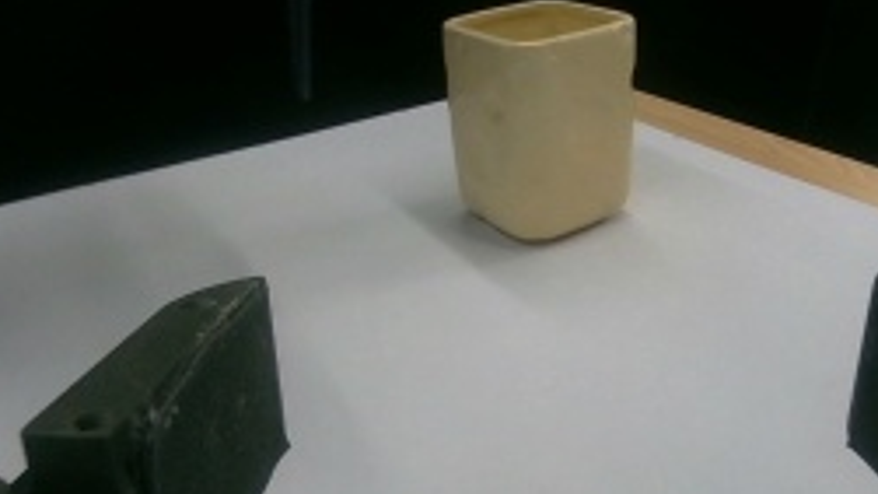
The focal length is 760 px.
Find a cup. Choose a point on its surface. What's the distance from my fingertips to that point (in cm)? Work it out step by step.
Where the fingertips would meet: at (573, 387), depth ≈ 11.2 cm
Cup: at (536, 113), depth ≈ 37.9 cm
Forward = object depth - fingertip depth = 37.9 - 11.2 = 26.7 cm
Right of the fingertips ≈ 0.3 cm
Down from the fingertips ≈ -12.0 cm
Distance = √(forward² + right² + down²) = √(26.7² + 0.3² + (-12.0)²) = 29.3 cm
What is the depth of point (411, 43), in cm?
89.1
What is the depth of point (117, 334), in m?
0.38
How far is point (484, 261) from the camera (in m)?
0.42
